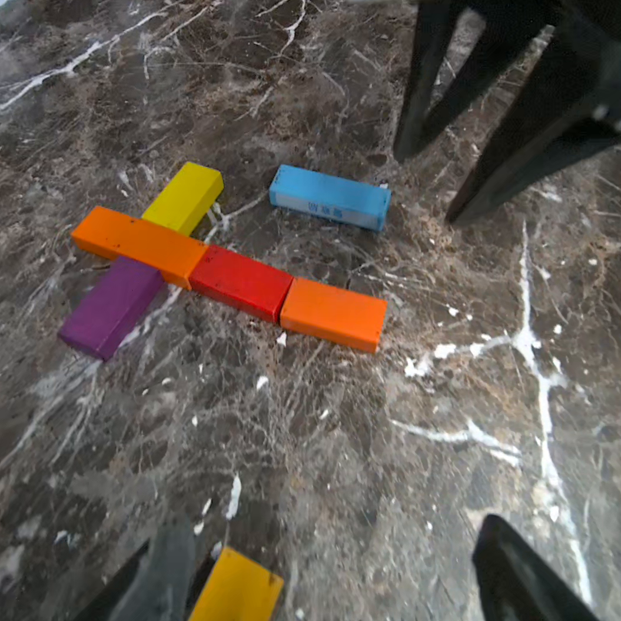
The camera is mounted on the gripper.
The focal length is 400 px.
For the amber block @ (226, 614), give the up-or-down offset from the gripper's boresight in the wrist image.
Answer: down by 3.5 in
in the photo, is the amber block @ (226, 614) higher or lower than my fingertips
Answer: lower
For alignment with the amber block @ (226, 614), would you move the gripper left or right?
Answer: left
